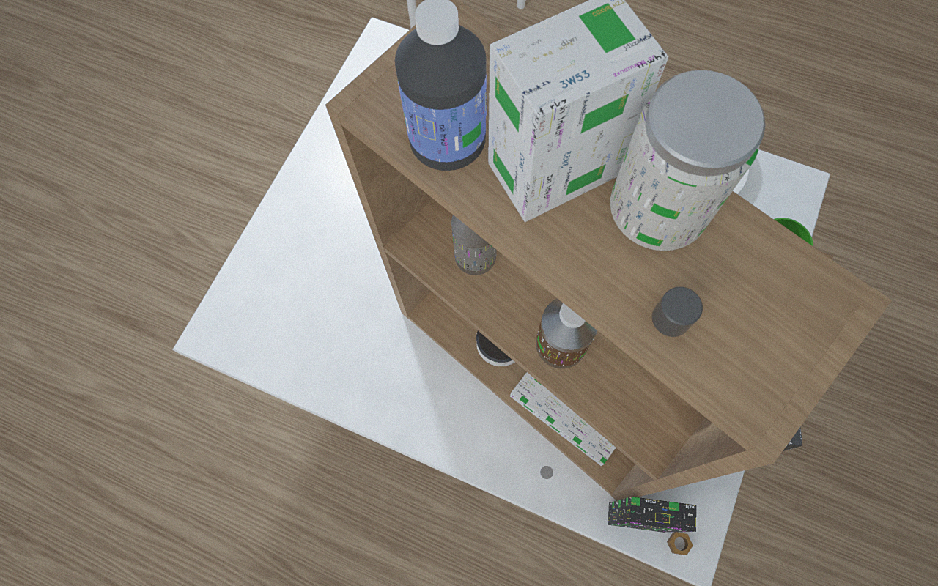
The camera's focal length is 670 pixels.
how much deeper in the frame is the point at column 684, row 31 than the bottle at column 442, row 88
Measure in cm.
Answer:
Approximately 176.5cm.
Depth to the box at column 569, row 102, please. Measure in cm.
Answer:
I'd estimate 43.6cm.
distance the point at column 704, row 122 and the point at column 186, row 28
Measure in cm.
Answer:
I get 231.4cm.
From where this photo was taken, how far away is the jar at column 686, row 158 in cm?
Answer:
Depth: 44.1cm.
